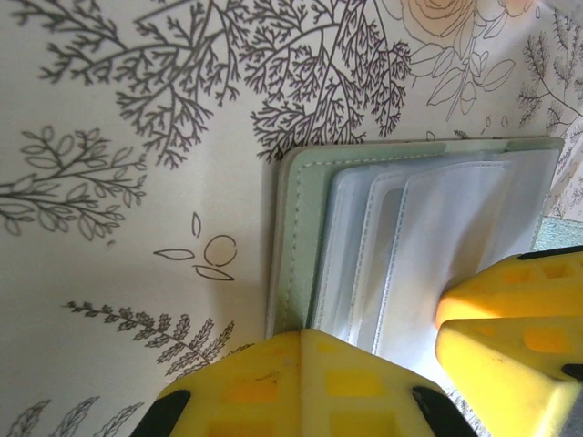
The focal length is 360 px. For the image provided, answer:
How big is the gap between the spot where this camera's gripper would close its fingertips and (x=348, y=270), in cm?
2.4

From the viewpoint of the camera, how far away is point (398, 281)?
0.11 m

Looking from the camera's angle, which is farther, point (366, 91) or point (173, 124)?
point (366, 91)

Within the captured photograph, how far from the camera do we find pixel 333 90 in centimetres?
7.9

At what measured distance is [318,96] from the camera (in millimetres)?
77

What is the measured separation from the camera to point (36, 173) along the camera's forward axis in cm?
5.1

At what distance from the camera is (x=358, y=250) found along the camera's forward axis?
0.310 ft

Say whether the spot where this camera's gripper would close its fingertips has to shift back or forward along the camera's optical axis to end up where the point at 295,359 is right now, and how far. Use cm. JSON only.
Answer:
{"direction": "back", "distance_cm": 1.9}

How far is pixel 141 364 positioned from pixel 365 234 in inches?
2.38

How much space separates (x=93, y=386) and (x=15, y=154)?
44 mm

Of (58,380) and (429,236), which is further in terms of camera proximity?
(429,236)

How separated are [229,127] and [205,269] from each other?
29 mm

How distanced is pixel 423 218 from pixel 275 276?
0.173 feet

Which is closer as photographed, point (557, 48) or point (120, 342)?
point (120, 342)

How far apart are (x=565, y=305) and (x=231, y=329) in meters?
0.10

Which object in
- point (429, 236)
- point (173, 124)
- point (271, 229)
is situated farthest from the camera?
point (429, 236)

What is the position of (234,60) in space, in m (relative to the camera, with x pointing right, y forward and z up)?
(-0.011, 0.063, 0.028)

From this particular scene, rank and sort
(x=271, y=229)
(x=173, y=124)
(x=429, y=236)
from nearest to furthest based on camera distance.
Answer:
1. (x=173, y=124)
2. (x=271, y=229)
3. (x=429, y=236)

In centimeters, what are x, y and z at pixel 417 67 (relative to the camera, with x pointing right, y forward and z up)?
(3.3, 9.3, 4.0)

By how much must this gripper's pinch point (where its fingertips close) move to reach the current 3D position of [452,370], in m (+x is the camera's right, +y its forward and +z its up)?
(0.048, 0.018, -0.013)

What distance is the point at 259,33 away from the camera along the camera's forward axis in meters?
0.06

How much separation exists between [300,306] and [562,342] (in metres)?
0.07

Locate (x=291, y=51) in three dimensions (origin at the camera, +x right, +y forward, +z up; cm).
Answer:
(-0.1, 6.9, 3.3)

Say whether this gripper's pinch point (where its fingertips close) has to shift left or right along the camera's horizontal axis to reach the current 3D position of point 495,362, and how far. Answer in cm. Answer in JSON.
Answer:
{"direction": "right", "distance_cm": 5.3}

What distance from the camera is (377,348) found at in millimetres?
118

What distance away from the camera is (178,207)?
0.07 m

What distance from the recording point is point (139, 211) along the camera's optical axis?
0.06 m
